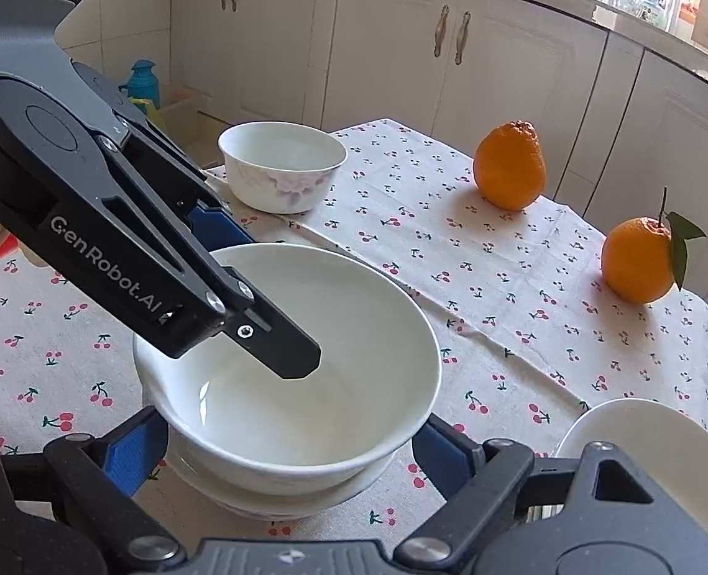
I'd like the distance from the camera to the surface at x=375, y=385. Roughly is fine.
roughly 7 inches
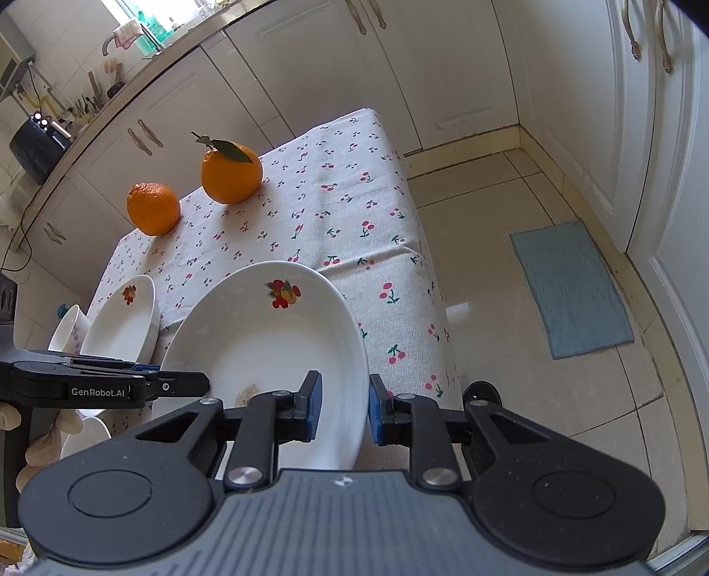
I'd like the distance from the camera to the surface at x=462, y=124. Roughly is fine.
roughly 38 inches
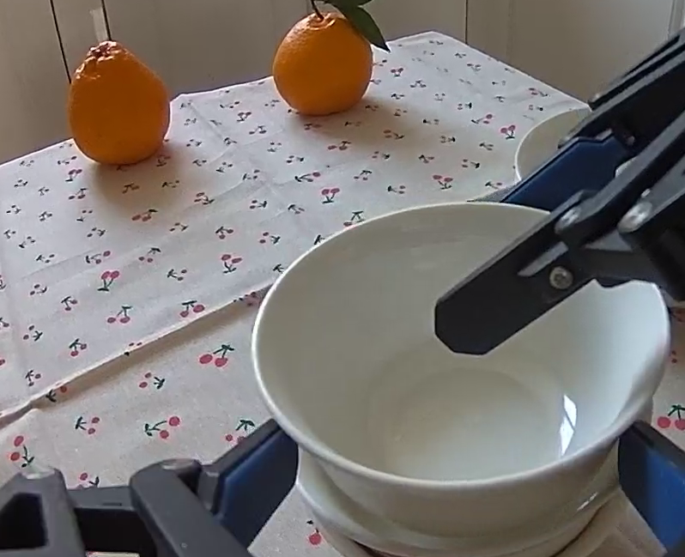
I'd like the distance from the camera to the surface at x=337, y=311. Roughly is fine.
roughly 8 inches
